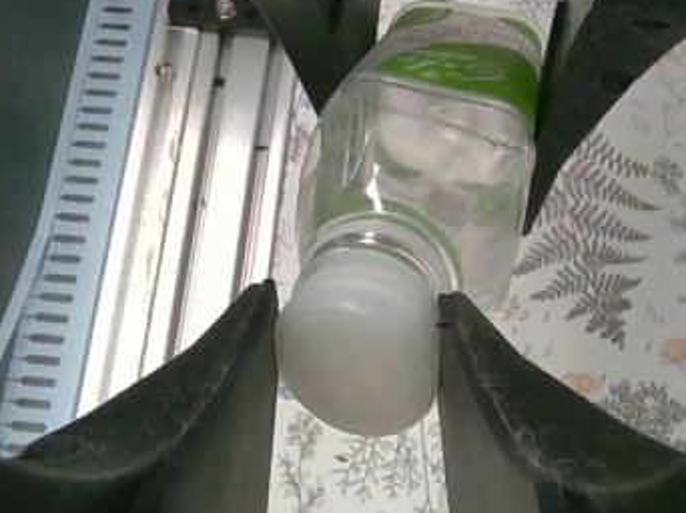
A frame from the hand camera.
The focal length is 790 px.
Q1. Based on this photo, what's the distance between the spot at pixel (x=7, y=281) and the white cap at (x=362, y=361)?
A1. 342 mm

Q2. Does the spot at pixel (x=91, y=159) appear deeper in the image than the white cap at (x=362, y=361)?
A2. yes

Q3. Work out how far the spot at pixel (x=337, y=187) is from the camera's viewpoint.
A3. 170 mm

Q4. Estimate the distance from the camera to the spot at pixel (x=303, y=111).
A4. 453 mm

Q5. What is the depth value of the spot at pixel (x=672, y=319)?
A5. 418 mm

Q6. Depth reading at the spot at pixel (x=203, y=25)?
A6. 460 mm

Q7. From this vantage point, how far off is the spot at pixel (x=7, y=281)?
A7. 429 mm

